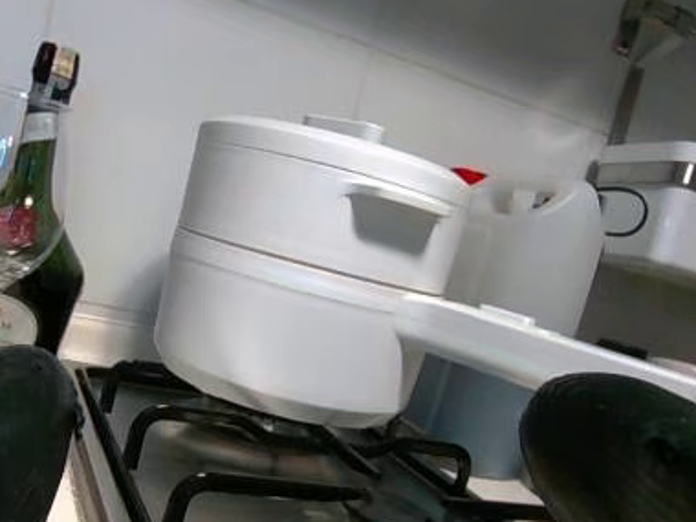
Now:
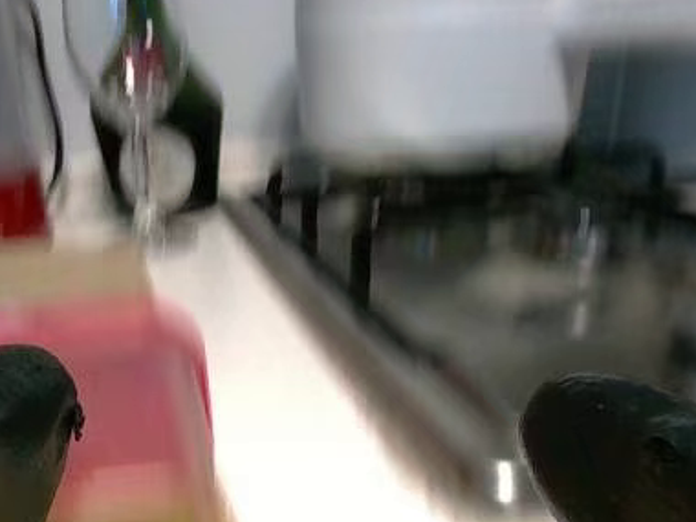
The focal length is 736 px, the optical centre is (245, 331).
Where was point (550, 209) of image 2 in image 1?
[365, 512]
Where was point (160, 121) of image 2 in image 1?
[10, 289]
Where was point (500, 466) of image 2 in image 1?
out of view
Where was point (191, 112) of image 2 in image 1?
[46, 288]
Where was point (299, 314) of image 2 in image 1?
out of view
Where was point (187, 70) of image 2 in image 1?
[57, 247]
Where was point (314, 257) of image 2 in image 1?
[127, 485]
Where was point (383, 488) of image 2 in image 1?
out of view
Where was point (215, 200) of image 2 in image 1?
hidden
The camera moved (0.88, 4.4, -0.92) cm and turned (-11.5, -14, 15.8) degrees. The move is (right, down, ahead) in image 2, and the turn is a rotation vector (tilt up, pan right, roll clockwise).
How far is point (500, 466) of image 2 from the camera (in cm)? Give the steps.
Match in image 1: out of view, so can't triangulate
Depth: about 19.3 cm
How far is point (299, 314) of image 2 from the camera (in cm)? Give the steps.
Match in image 1: out of view, so can't triangulate
Depth: about 35.4 cm
